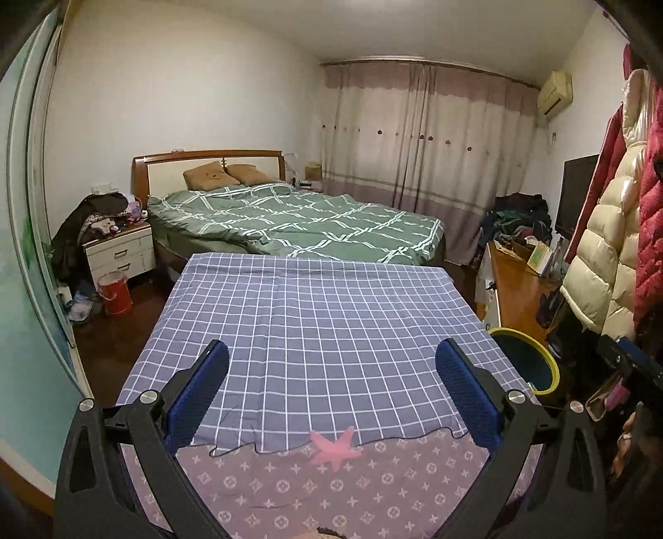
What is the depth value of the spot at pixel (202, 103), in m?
1.88
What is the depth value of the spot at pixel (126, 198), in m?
1.43
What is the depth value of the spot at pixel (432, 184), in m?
2.81
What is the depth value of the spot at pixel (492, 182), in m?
2.41
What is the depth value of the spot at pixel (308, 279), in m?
0.57
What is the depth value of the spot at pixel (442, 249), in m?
2.11
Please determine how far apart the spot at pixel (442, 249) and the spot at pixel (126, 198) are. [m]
2.67
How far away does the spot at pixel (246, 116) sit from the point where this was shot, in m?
2.38
